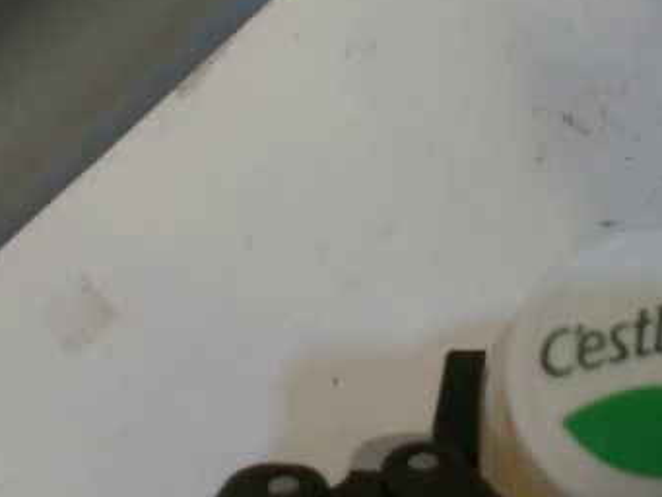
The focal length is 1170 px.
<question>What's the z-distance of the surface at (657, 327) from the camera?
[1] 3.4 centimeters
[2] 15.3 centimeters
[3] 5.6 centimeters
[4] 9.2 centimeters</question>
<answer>[2] 15.3 centimeters</answer>
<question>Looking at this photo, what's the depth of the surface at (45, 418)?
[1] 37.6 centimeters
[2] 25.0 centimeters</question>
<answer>[1] 37.6 centimeters</answer>
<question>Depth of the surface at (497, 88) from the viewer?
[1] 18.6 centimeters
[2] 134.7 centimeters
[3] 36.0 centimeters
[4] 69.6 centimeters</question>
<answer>[3] 36.0 centimeters</answer>
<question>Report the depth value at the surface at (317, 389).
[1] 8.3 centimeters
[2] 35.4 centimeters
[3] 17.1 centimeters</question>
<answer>[2] 35.4 centimeters</answer>
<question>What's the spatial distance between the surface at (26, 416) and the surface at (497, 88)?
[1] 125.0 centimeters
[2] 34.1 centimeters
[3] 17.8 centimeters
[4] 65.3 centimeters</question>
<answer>[3] 17.8 centimeters</answer>
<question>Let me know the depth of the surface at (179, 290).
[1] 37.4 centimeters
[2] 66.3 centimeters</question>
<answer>[1] 37.4 centimeters</answer>
